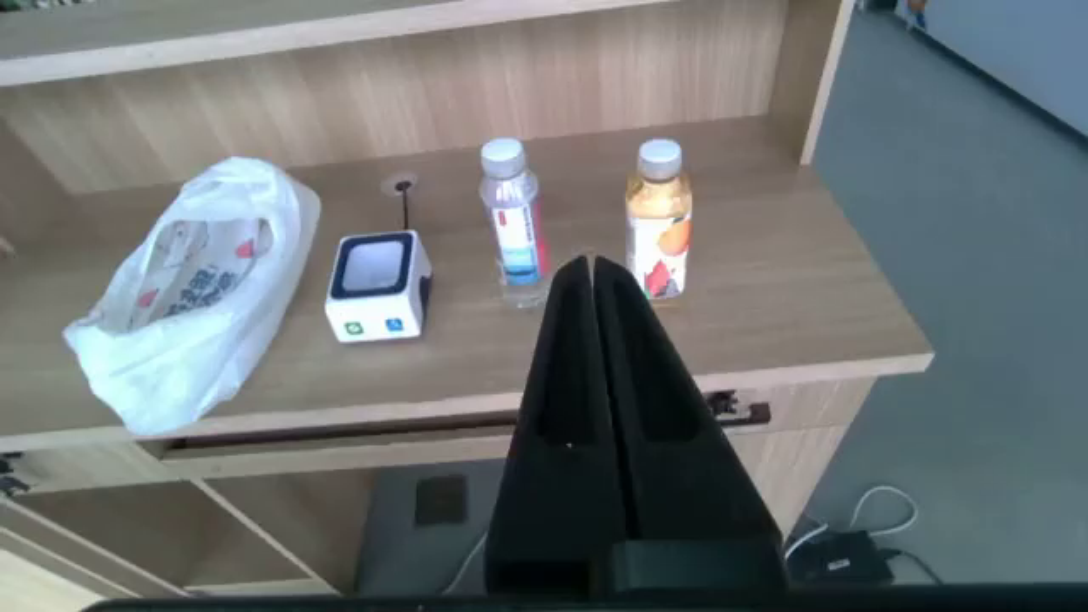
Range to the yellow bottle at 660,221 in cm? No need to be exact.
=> 54
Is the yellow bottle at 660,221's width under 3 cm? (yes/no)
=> No.
